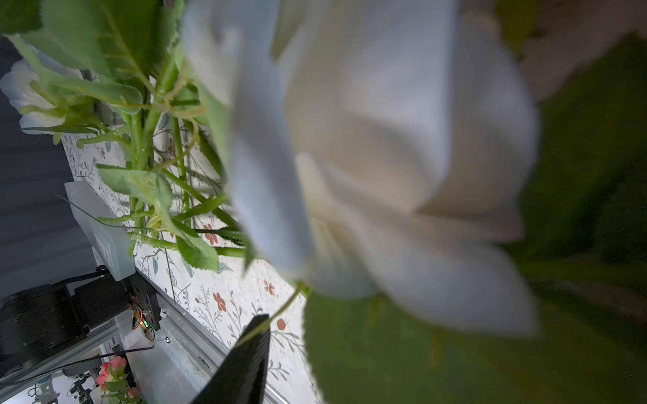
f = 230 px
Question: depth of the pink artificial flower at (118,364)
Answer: 66.5 cm

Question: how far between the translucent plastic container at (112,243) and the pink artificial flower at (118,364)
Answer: 60.0 cm

